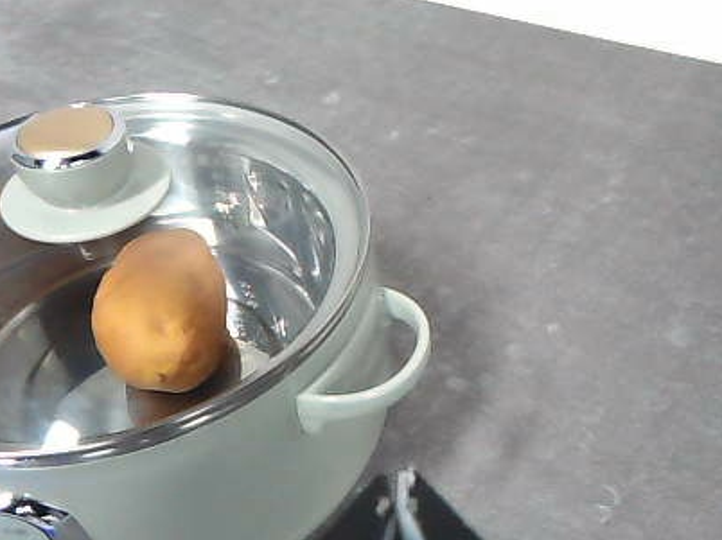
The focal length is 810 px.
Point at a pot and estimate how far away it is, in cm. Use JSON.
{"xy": [171, 505], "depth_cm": 31.5}
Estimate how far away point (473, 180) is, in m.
0.613
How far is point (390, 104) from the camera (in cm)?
69.0
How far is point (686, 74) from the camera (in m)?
0.705
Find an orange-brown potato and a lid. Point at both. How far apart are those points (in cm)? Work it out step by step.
Orange-brown potato: pixel (164, 311), depth ~ 38.2 cm
Lid: pixel (243, 180), depth ~ 43.6 cm
Difference across the image ~ 7.7 cm
Depth difference = 43.6 - 38.2 = 5.4 cm
Total distance = sqrt(difference across the image**2 + depth difference**2) = sqrt(7.7**2 + 5.4**2) = 9.4 cm
